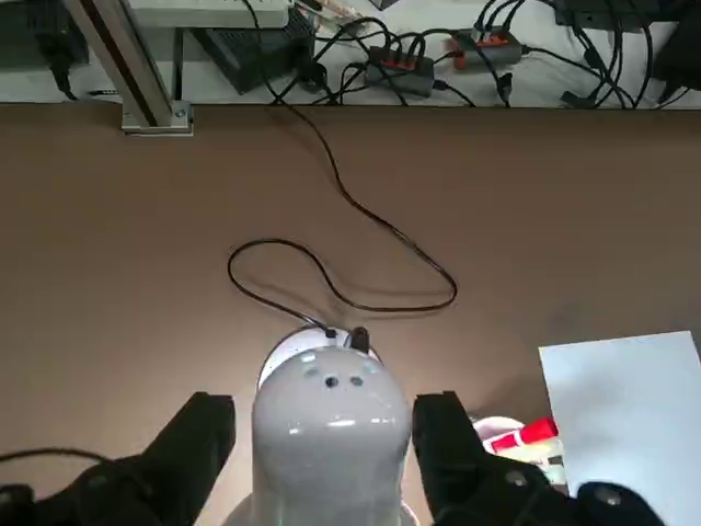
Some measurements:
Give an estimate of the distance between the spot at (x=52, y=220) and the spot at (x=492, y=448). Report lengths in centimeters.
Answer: 53.4 centimeters
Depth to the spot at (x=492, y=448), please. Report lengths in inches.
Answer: 15.8 inches
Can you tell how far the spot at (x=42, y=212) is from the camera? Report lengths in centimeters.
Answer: 48.2 centimeters
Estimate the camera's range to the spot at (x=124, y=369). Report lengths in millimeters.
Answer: 446 millimeters
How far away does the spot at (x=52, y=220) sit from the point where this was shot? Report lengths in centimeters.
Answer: 48.1 centimeters
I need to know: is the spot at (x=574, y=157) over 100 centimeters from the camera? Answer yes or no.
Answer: no
